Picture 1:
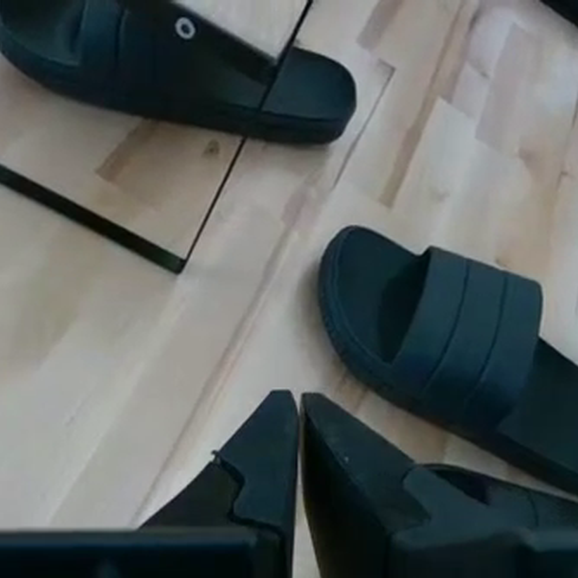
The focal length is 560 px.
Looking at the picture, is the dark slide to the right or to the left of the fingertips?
Right.
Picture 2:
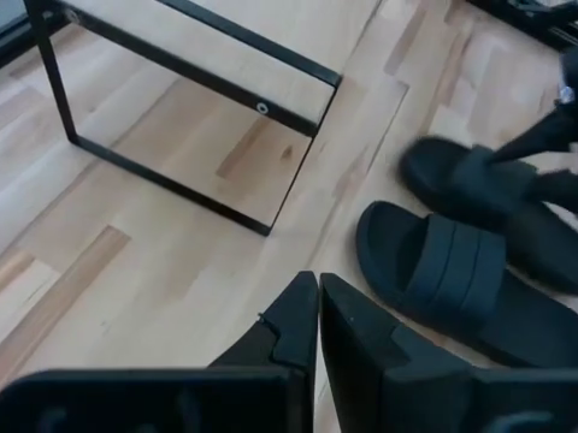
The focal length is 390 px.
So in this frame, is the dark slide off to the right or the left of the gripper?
Right.
